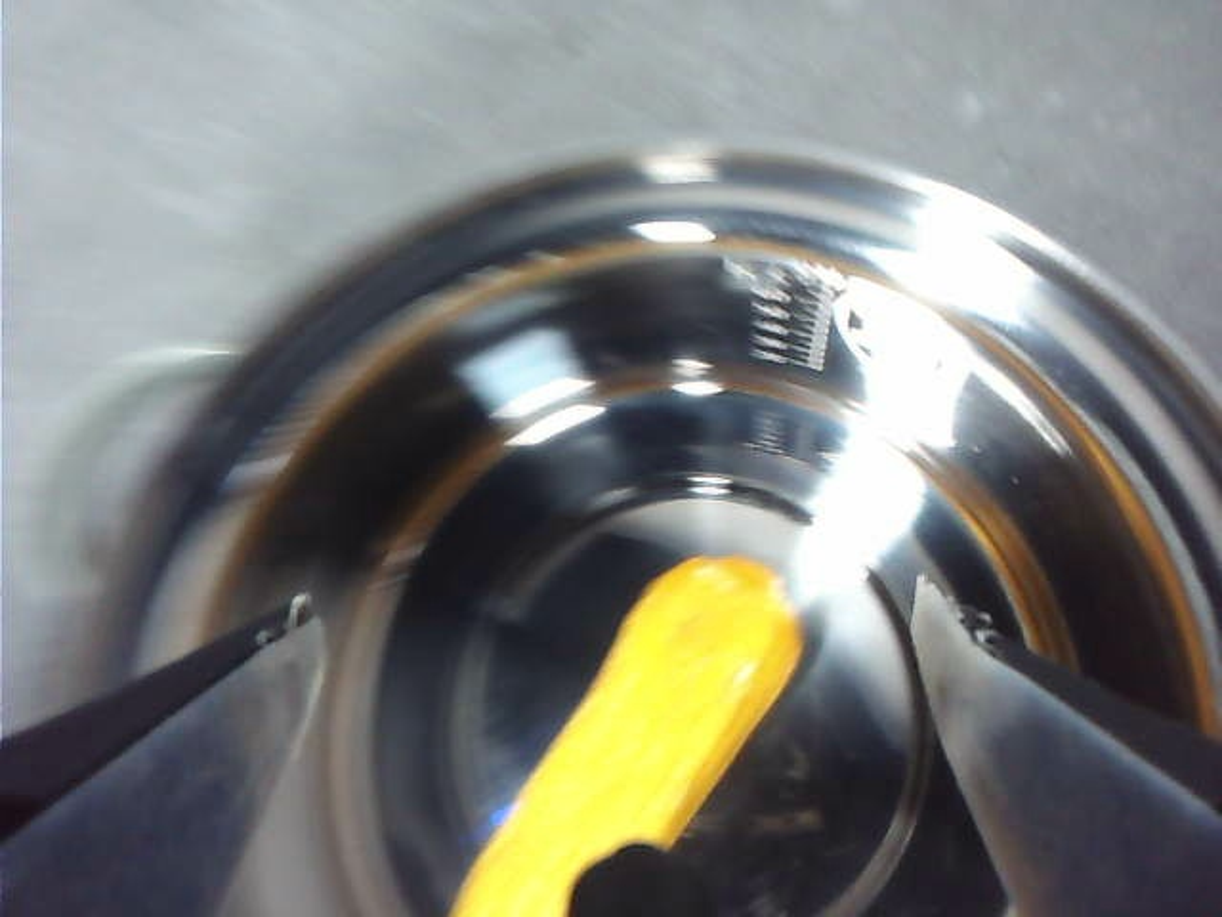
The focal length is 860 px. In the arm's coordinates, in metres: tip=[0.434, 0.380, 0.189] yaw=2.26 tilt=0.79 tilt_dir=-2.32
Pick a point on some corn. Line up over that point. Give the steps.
Corn: pixel (640, 736)
Spot straight below the gripper: (662, 691)
Offset right in the picture ~ -0.005 m
Offset up in the picture ~ -0.010 m
Picture right, in the arm's axes = (cos(yaw), sin(yaw)) = (cos(2.26), sin(2.26)) = (-0.636, 0.772)
Picture up, in the arm's axes = (-sin(yaw), cos(yaw)) = (-0.772, -0.636)
Move = offset right * picture right + offset up * picture up = -0.005 * (-0.636, 0.772) + (-0.010) * (-0.772, -0.636) = (0.011, 0.003) m
New position = tip + move = (0.434, 0.380) + (0.011, 0.003) = (0.445, 0.383) m
Distance to move = sqrt(0.011**2 + 0.003**2) = 0.011 m
Already lined up (within 0.02 m)? 0.011 < 0.02, so yes
